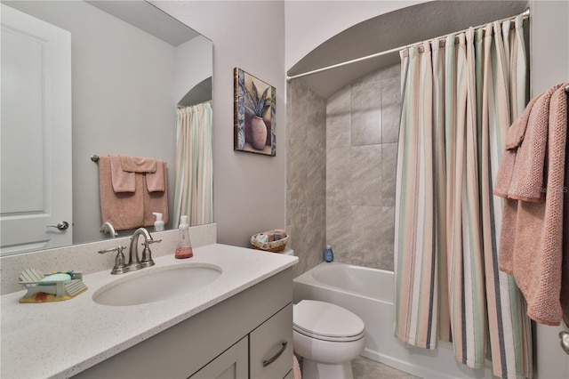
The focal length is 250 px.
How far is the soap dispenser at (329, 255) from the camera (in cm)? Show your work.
Opposite edges: (328, 245), (328, 262)
Physical size ≈ 17.8 cm
Size in pixels = 262 − 245 = 17 px
Distance from the camera = focal length × physical size / size in pixels = 250 × 17.8 / 17 = 261.8 cm
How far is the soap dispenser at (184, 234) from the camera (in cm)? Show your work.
Opposite edges: (184, 215), (183, 258)
Physical size ≈ 18.7 cm
Size in pixels = √((184 − 183)² + (258 − 215)²) = 43 px
Distance from the camera = focal length × physical size / size in pixels = 250 × 18.7 / 43 = 108.7 cm
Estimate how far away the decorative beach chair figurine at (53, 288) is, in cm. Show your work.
Opposite edges: (22, 285), (86, 285)
Physical size ≈ 16.9 cm
Size in pixels = 86 − 22 = 64 px
Distance from the camera = focal length × physical size / size in pixels = 250 × 16.9 / 64 = 66.0 cm
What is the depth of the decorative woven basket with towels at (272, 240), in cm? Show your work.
Opposite edges: (250, 240), (288, 240)
Physical size ≈ 23.7 cm
Size in pixels = 288 − 250 = 38 px
Distance from the camera = focal length × physical size / size in pixels = 250 × 23.7 / 38 = 155.9 cm
